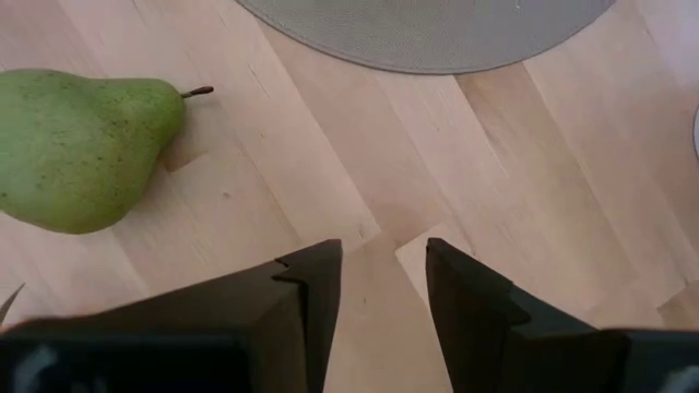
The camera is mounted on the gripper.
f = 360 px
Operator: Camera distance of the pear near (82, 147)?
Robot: 14.7 centimeters.
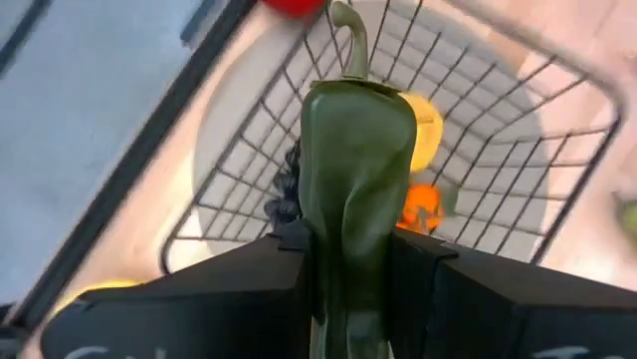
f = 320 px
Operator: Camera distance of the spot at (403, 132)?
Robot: 8.5 centimeters.
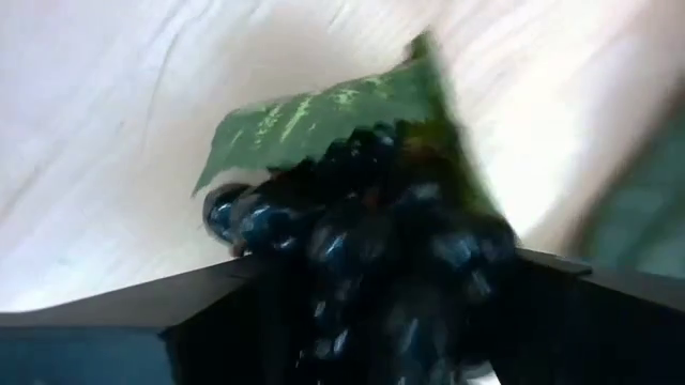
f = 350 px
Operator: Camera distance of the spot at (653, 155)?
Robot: 12.1 centimeters.
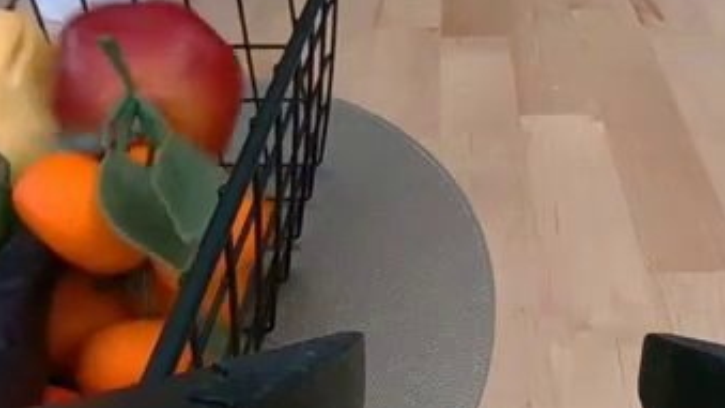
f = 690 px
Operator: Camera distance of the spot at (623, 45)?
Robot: 46.3 centimeters.
